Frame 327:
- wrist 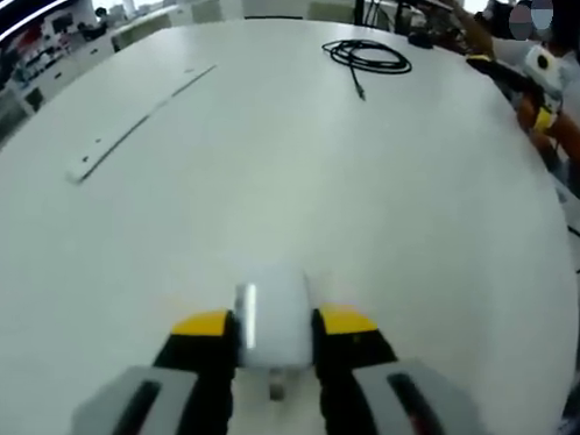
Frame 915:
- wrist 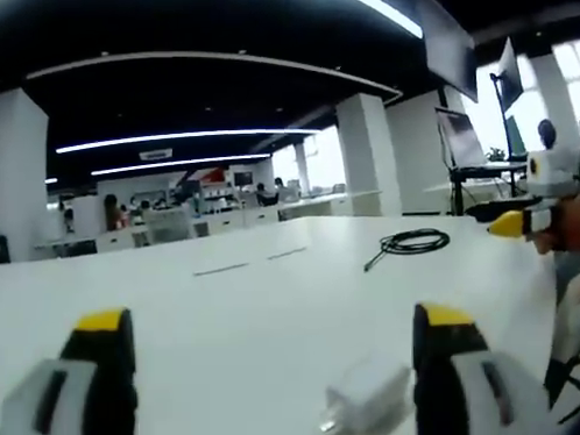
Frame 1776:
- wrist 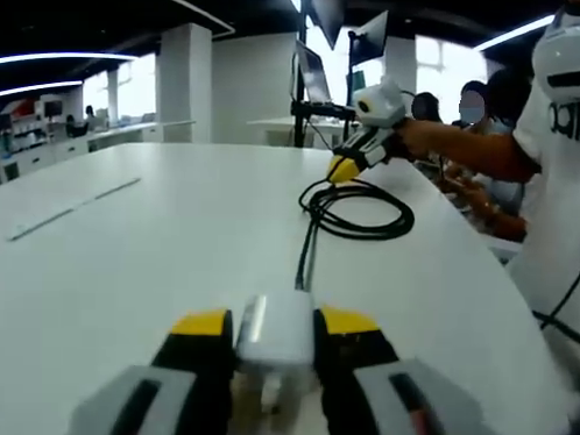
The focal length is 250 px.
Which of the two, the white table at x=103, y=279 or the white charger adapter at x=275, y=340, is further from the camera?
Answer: The white table lies farther out.
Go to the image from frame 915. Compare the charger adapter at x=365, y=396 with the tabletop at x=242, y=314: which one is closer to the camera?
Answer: The charger adapter, I think.
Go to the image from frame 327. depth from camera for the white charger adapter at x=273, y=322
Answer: 3.7 inches from the camera.
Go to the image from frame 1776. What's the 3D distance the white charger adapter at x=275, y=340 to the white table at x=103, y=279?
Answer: Around 6.6 inches.
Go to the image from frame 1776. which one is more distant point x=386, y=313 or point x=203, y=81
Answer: I'd go with point x=203, y=81.
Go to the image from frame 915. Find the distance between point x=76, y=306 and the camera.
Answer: 11.9 inches from the camera.
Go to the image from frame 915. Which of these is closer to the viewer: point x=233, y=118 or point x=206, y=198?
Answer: The nearer one is point x=233, y=118.
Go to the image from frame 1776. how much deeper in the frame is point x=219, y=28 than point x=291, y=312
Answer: by 139.8 inches
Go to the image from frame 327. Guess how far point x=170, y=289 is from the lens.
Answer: That's 5.6 inches.
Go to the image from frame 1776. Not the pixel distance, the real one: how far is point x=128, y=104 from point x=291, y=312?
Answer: Roughly 248.3 inches.
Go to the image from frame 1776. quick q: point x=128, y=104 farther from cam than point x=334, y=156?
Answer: Yep
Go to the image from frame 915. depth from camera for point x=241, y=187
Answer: Maybe 216.7 inches.
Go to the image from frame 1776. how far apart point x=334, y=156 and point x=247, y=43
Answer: Around 201.3 inches, point to point.
